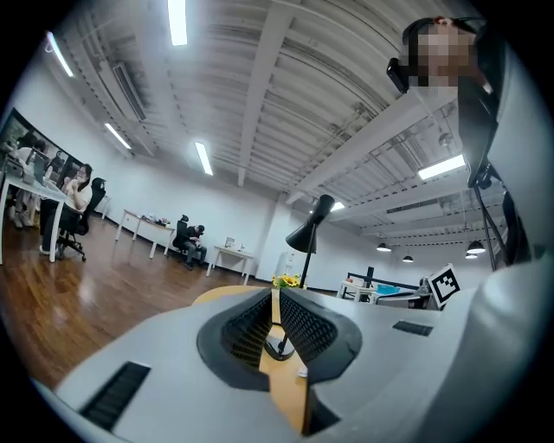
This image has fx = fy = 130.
Prompt: Between the spot at pixel 281,282 and the spot at pixel 241,282, which is at greater depth?
Response: the spot at pixel 241,282

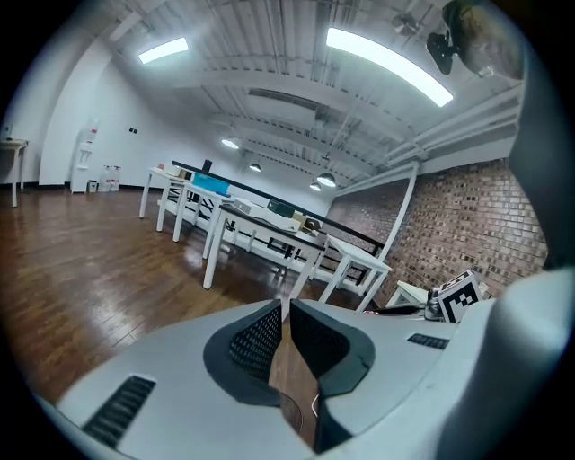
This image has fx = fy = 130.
Prompt: Between the spot at pixel 282,125 and the spot at pixel 287,255, which is at greater depth?
Response: the spot at pixel 282,125

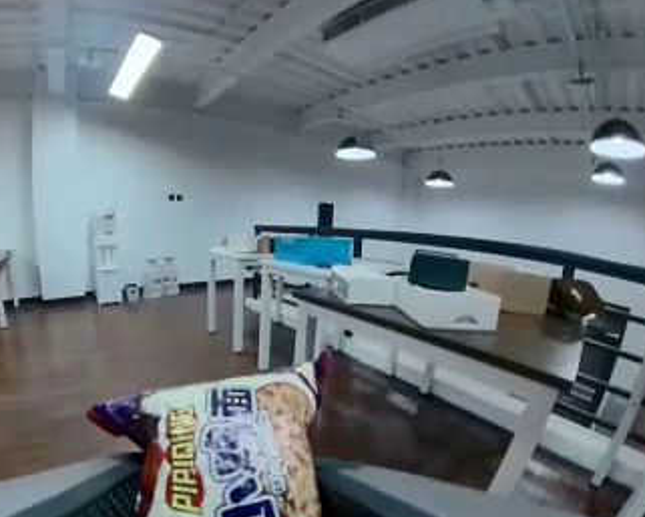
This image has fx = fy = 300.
Prompt: Between the spot at pixel 37,117 and the spot at pixel 220,292, which is at greater depth?
Response: the spot at pixel 220,292

